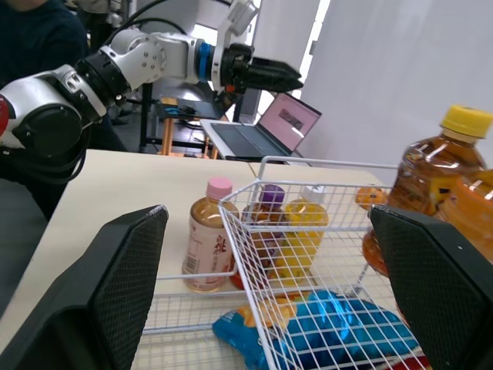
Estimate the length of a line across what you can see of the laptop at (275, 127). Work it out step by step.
Real span ≈ 34.7 cm
Opposite edges: (230, 148), (317, 110)
Span in pixels = √((317 - 230)² + (148 - 110)²) = 95 px
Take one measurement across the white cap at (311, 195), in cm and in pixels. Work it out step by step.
Real span ≈ 3.0 cm
Opposite edges: (301, 195), (324, 195)
Span in pixels = 324 - 301 = 23 px
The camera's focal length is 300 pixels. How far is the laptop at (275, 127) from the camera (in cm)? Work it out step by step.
Distance = focal length × real span / span in pixels = 300 × 34.7 / 95 = 109.6 cm
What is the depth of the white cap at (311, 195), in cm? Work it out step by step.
Distance = focal length × real span / span in pixels = 300 × 3.0 / 23 = 39.1 cm
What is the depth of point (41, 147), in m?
0.292
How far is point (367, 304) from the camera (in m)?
0.300
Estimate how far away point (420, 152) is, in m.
0.233
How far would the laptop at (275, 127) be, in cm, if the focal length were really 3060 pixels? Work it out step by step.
Distance = focal length × real span / span in pixels = 3060 × 34.7 / 95 = 1117.7 cm
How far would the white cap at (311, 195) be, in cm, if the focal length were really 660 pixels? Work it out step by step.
Distance = focal length × real span / span in pixels = 660 × 3.0 / 23 = 86.1 cm
